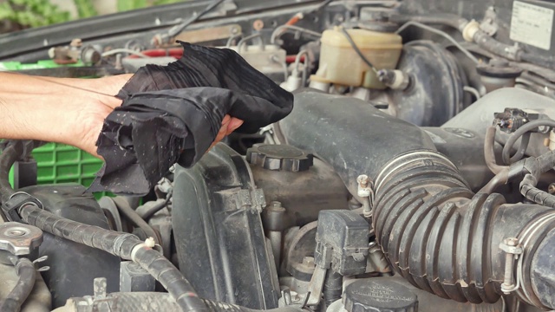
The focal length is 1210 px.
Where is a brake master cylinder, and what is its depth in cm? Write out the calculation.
Position in the image: (351, 61)
Edges: (310, 76), (401, 47)
Size in pixels = sqrt((401 - 310)^2 + (76 - 47)^2) = 96 px
Real size: about 14.5 cm
Depth = focal length * real size / size in pixels = 1210 * 14.5 / 96 = 182.8 cm
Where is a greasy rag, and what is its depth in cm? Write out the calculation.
Position in the image: (181, 115)
Edges: (89, 188), (259, 72)
Size in pixels = sqrt((259 - 89)^2 + (188 - 72)^2) = 206 px
Real size: about 21.4 cm
Depth = focal length * real size / size in pixels = 1210 * 21.4 / 206 = 125.7 cm
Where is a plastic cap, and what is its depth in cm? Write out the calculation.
Position in the image: (279, 157)
Edges: (246, 153), (312, 161)
Size in pixels = sqrt((312 - 246)^2 + (161 - 153)^2) = 66 px
Real size: about 8.0 cm
Depth = focal length * real size / size in pixels = 1210 * 8.0 / 66 = 146.7 cm
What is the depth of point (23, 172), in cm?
149.7
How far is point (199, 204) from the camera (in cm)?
139.6
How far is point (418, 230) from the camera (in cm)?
124.8
